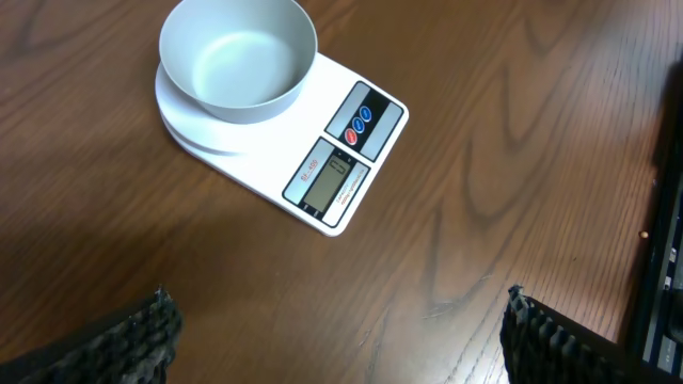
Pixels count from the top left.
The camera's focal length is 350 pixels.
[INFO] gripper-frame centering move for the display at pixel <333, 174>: Left by 1 cm, down by 5 cm
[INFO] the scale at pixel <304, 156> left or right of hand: Left
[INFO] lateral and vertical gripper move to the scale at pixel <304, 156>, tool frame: Left by 4 cm, down by 4 cm
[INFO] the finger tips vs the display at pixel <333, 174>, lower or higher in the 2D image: Lower
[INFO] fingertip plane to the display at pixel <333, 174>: 22 cm
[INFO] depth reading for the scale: 31 cm
